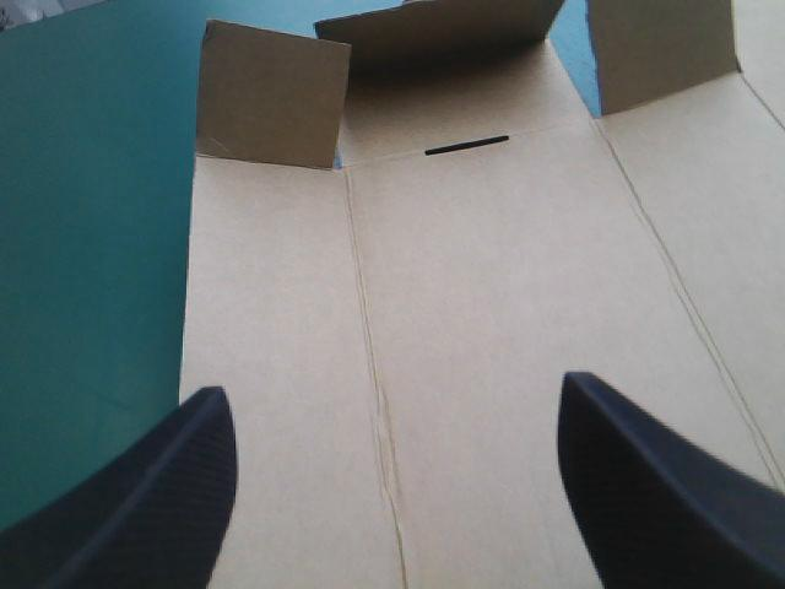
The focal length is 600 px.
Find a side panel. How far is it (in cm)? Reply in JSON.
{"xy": [281, 368], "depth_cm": 34.1}
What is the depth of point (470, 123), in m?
0.44
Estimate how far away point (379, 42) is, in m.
0.43
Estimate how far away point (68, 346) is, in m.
0.37
